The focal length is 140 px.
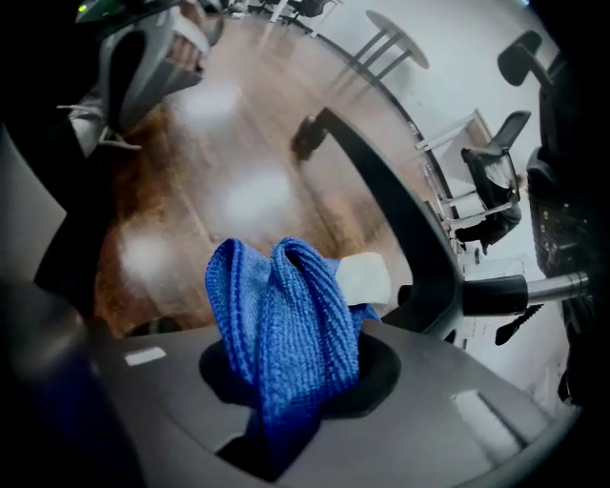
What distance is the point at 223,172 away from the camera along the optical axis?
0.595ft

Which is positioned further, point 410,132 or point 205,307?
point 410,132

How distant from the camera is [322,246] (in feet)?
0.77

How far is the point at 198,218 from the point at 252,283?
0.14m

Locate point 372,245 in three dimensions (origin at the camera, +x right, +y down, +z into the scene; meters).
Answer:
(0.156, 0.012, 0.306)

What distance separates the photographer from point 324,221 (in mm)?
249

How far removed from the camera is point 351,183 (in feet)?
1.04

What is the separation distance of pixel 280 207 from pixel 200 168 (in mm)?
131

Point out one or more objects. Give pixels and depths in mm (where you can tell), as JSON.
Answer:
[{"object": "bunched blue cloth", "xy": [281, 325]}, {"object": "chair leg", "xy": [400, 211], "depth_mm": 166}]

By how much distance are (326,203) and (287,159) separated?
108 mm

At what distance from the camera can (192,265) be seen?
142 millimetres

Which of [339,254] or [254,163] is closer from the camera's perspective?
[254,163]

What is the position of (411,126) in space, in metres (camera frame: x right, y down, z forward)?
(1.560, -1.641, 1.448)

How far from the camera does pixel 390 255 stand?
0.34 meters

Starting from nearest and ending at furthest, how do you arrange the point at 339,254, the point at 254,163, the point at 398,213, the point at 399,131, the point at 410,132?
the point at 398,213
the point at 254,163
the point at 339,254
the point at 399,131
the point at 410,132

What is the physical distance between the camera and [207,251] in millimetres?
154

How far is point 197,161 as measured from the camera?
165 millimetres

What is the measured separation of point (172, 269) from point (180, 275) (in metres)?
0.01
